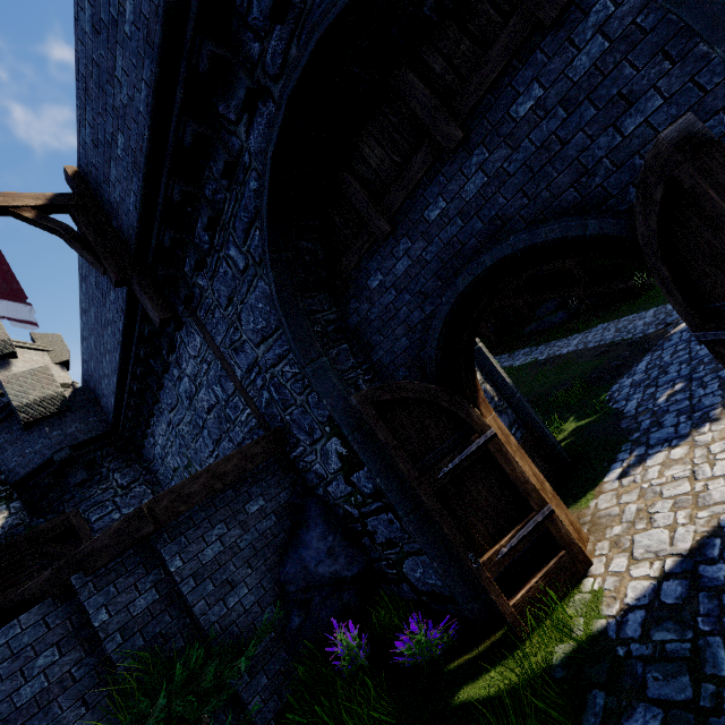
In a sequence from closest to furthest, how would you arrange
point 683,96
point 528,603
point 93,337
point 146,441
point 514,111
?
point 683,96, point 514,111, point 528,603, point 93,337, point 146,441

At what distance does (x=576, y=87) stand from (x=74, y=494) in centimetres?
1703

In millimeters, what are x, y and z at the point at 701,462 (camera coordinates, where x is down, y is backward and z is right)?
(1404, -5078, 4753)

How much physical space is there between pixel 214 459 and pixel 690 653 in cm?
918

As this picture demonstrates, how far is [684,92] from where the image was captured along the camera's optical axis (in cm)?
292

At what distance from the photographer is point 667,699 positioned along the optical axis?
113 inches

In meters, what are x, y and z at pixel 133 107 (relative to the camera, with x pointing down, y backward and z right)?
(-3.88, -5.50, -3.48)

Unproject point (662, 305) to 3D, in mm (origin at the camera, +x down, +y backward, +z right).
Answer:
(-2239, -14188, 11727)

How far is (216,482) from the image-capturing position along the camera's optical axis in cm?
577

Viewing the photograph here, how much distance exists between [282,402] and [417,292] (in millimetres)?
3108

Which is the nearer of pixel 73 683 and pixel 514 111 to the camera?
pixel 514 111

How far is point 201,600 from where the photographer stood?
529 centimetres

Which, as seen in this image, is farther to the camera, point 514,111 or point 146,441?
point 146,441

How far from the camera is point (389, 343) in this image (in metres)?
5.74

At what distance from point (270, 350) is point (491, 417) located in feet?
12.2

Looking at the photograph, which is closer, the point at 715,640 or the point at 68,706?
the point at 715,640

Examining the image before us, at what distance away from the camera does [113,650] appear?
4781mm

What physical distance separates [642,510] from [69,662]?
7.94 meters

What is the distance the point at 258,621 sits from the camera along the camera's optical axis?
5.54 metres

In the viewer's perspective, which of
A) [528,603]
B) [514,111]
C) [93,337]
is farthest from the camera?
[93,337]

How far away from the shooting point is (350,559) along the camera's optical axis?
6.14m

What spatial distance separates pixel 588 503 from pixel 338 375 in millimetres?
4600

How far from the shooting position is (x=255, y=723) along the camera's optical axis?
504 cm
